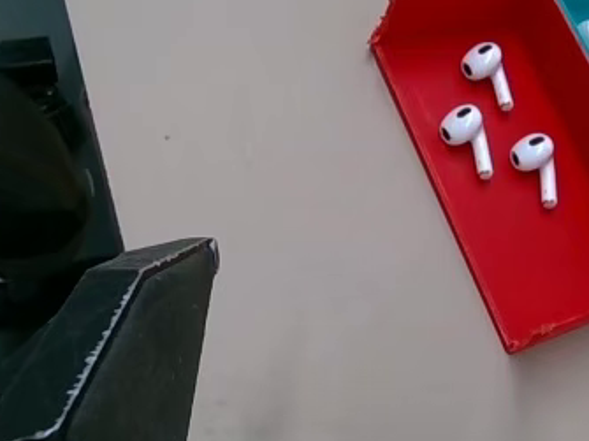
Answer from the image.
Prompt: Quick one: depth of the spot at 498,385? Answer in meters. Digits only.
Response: 0.236

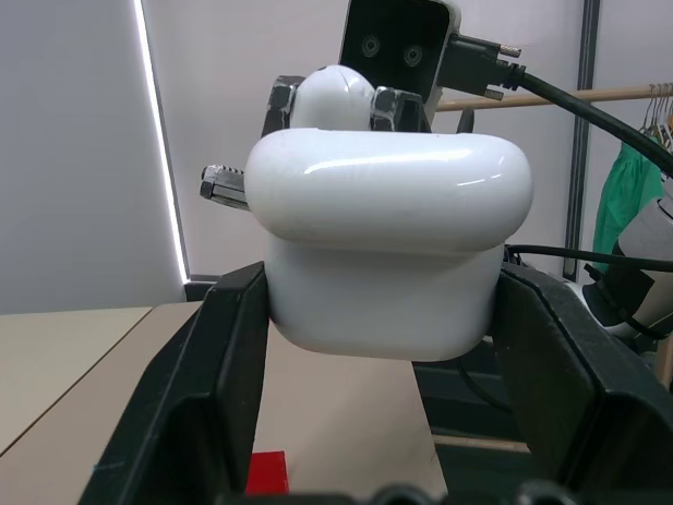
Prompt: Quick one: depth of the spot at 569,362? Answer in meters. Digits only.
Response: 0.064

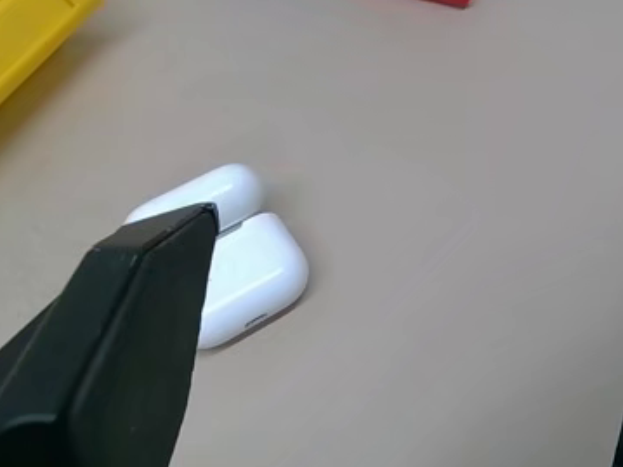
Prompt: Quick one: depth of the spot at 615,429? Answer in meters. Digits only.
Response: 0.195

